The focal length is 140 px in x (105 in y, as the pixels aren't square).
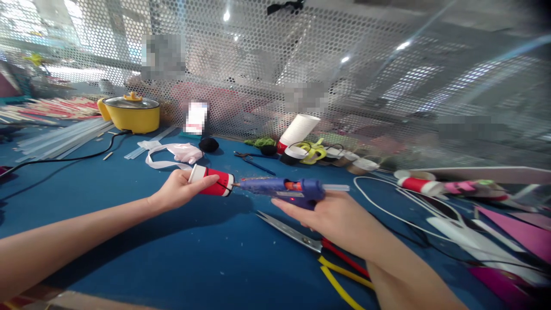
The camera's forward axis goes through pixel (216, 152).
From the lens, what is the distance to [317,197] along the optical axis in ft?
0.476

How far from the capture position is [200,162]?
0.422 metres

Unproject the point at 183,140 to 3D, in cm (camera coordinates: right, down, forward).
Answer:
(-12.9, -6.3, 53.6)

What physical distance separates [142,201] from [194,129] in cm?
39.7

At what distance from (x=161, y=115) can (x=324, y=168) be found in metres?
0.727

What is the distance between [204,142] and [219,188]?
25.7 cm

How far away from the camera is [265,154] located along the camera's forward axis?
1.716 feet

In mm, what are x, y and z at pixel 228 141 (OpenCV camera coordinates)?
(52, -65, 583)

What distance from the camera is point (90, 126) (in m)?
0.481

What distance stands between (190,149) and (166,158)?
0.285 ft

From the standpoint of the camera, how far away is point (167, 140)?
50.4 cm

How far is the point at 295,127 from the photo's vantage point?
0.467m

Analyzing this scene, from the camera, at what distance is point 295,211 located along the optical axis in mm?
164

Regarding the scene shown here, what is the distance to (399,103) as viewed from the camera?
1.324 m

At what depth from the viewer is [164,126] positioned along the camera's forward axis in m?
0.607

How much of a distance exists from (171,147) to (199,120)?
22.2 centimetres

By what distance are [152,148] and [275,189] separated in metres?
0.383

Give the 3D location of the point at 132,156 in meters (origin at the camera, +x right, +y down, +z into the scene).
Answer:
(-0.237, 0.012, 0.388)
